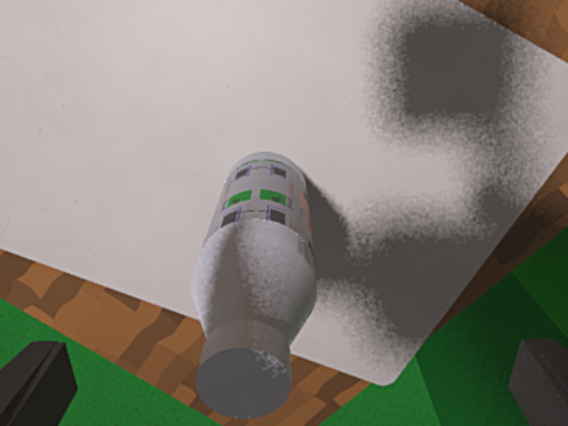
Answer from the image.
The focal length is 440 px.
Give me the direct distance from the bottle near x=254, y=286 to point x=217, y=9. 16.3 cm
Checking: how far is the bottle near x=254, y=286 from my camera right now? 15.9 cm
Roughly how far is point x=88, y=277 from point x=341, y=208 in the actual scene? 18.3 cm
